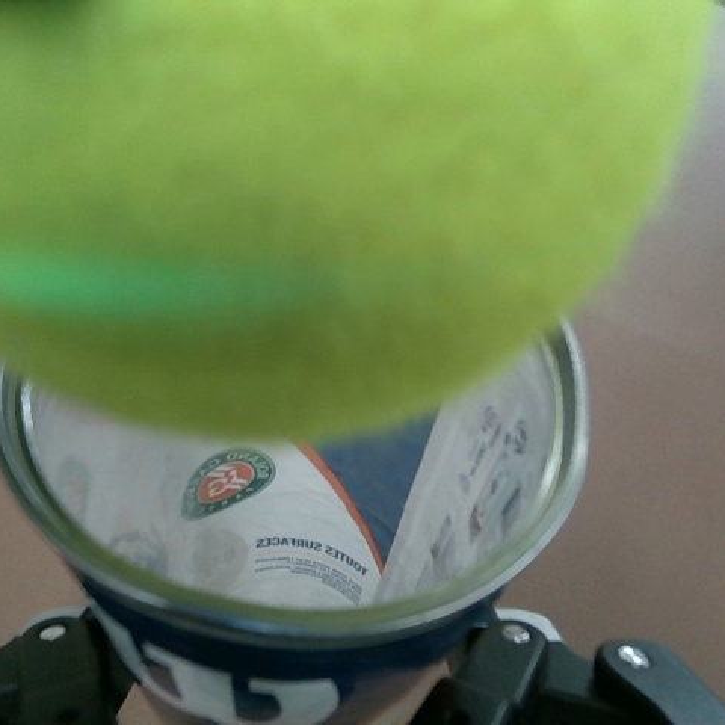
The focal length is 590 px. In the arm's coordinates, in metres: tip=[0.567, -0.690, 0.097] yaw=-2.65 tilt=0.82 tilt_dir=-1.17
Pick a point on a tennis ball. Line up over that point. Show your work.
Tennis ball: at (230, 218)
Going straight down, the gripper lands at: (300, 590)
Error right in the picture ≈ -0.013 m
Error up in the picture ≈ 0.001 m
Picture right, in the arm's axes = (cos(yaw), sin(yaw)) = (cos(-2.65), sin(-2.65)) = (-0.882, -0.472)
Picture up, in the arm's axes = (-sin(yaw), cos(yaw)) = (0.472, -0.882)
Move = error right × picture right + error up × picture up = -0.013 × (-0.882, -0.472) + 0.001 × (0.472, -0.882) = (0.012, 0.005) m
New position = tip + move = (0.567, -0.690) + (0.012, 0.005) = (0.579, -0.685) m
Distance to move = √(0.012² + 0.005²) = 0.013 m
Lined up before the move (within 0.02 m)? 0.013 < 0.02, so yes
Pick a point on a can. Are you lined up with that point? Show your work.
Can: at (277, 582)
Going straight down, the gripper lands at: (300, 590)
Error right in the picture ≈ -0.007 m
Error up in the picture ≈ 0.007 m
Picture right, in the arm's axes = (cos(yaw), sin(yaw)) = (cos(-2.65), sin(-2.65)) = (-0.882, -0.472)
Picture up, in the arm's axes = (-sin(yaw), cos(yaw)) = (0.472, -0.882)
Move = error right × picture right + error up × picture up = -0.007 × (-0.882, -0.472) + 0.007 × (0.472, -0.882) = (0.009, -0.003) m
New position = tip + move = (0.567, -0.690) + (0.009, -0.003) = (0.576, -0.693) m
Distance to move = √(0.009² + (-0.003)²) = 0.009 m
Lined up (within 0.02 m)? 0.009 < 0.02, so yes
